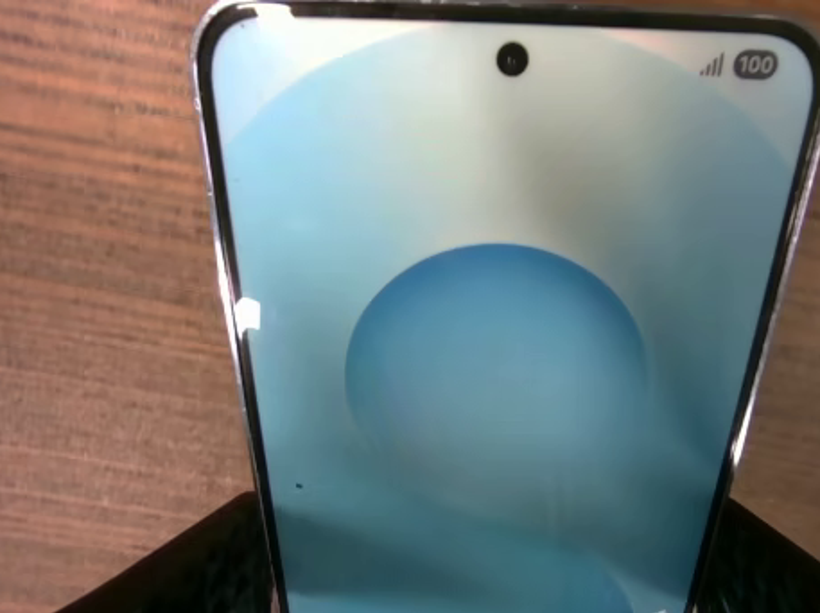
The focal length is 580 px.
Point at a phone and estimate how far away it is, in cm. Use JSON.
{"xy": [512, 176], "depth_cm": 6.7}
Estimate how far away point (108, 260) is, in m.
0.09
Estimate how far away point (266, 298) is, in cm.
7.2
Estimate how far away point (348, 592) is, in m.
0.09
